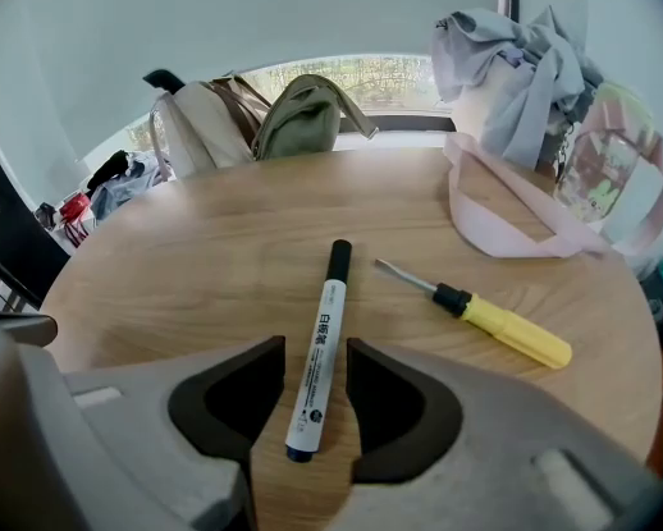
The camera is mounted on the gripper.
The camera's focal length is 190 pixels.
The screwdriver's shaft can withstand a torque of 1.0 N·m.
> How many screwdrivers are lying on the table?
There is one screwdriver.
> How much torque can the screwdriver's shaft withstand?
1.0 N·m
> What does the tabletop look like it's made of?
It seems to be made of light-coloured wood.
> Give the depth of the surface at (462,347) relative to the camera. Measure in m. Round it.
About 0.11 m
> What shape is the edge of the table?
Rounded and curved
> Can you estimate how far the printed marker at (325,311) is from the surface at (277,312), in m? Round it.
About 0.04 m
> quick check: the surface at (237,339) or the surface at (292,274) closer to cam?
The surface at (237,339)
